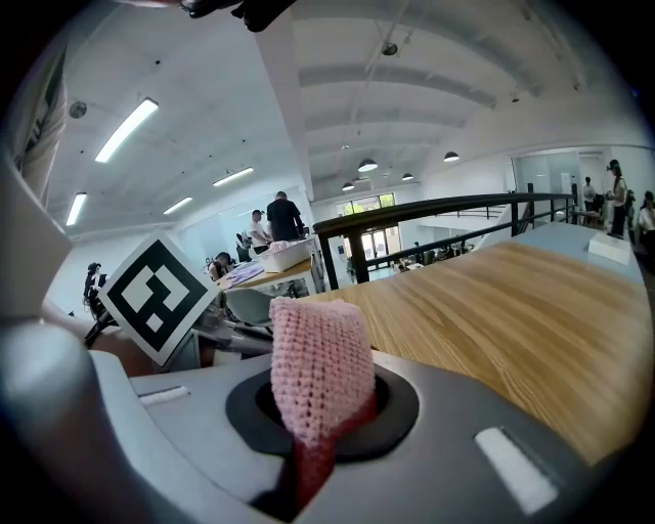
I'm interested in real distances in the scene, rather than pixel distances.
The Euclidean distance from the spot at [401, 139] to the spot at [210, 180] measures 6.87 m.
The scene depth at the spot at [210, 180] is 4.13 m.
The estimated depth of the spot at [386, 136] from the camera is 4.16 m.
In this image, the depth of the spot at [228, 229] is roughly 4.90 m.
Along the camera's viewing axis, the spot at [365, 140] is 4.29 m out.
The spot at [252, 185] is at a depth of 4.49 m.
Relative to the camera, the spot at [422, 137] sits at a depth of 4.21 m.
